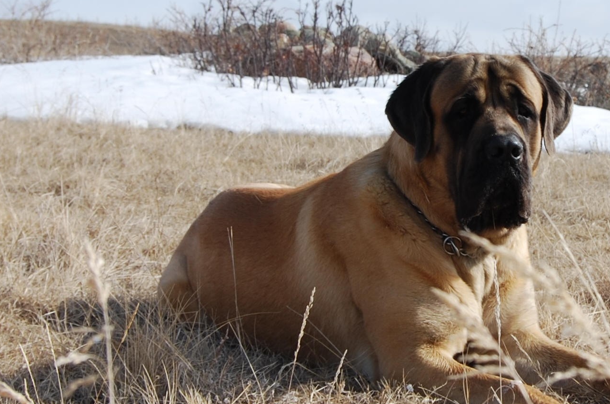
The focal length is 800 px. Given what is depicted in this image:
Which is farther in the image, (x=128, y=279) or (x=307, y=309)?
(x=128, y=279)

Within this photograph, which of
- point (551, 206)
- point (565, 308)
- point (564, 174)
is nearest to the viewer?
point (565, 308)

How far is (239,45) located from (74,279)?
9049 millimetres

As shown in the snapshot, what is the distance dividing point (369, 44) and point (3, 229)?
961 cm

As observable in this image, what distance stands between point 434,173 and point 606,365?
6.11ft

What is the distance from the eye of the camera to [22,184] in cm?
665

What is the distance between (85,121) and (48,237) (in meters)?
4.14

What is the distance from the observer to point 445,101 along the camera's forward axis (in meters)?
3.32

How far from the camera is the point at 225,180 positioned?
6848 millimetres

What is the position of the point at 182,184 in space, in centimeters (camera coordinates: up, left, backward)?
(15, 98, -665)

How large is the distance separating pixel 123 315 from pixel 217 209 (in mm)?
709

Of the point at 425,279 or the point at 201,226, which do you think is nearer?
the point at 425,279

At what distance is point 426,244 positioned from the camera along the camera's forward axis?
333 cm

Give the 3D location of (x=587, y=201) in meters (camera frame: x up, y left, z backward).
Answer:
(0.01, -2.26, -6.24)

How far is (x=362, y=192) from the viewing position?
3.55 meters

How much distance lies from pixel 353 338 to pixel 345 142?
16.5ft

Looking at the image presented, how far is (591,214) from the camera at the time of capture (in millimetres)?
5947

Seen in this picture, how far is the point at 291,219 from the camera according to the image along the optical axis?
3878 millimetres

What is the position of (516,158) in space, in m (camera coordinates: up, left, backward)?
(0.17, -0.82, -3.06)

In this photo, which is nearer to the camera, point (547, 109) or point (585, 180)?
point (547, 109)

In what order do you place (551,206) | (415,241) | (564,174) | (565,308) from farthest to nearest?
(564,174) → (551,206) → (415,241) → (565,308)

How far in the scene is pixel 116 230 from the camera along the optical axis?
5331 millimetres

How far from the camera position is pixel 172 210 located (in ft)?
20.0
